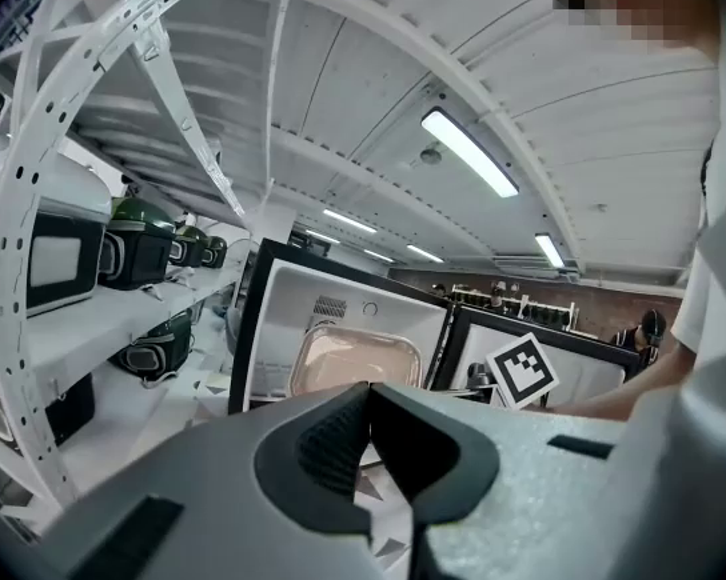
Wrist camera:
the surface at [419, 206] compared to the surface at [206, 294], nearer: the surface at [206, 294]
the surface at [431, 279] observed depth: 4.99 metres
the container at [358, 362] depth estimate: 0.26 metres
